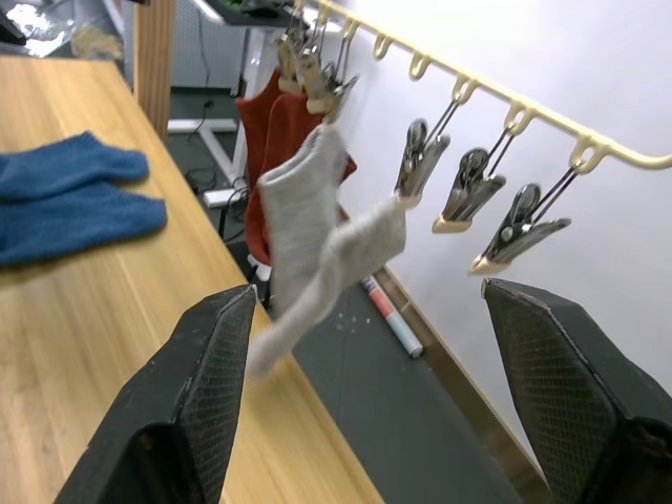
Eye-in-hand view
Checking: how far is point [238, 366] from my camera right now? (in millimeters) Reply in plain English. -> The picture puts point [238, 366] at a depth of 89 mm.
Point [86, 308] — depth? (in millimeters) Reply in plain English. -> As far as I can tell, point [86, 308] is 347 mm from the camera.
What's the range from the camera to point [76, 113]? (in millimeters) Reply in plain English. -> Measured from the camera, point [76, 113] is 540 mm away.
At what distance from the camera does point [158, 258] appear? (in millimeters) Reply in plain English. -> From the lens, point [158, 258] is about 408 mm away.
distance camera point [541, 349]
(in millimeters) Reply in plain English. -> The range from the camera to point [541, 349] is 77 mm.
Of point [51, 189] and point [3, 477], which has the smaller depth? Reply in plain English. -> Depth-wise, of point [51, 189] and point [3, 477], the nearer is point [3, 477].
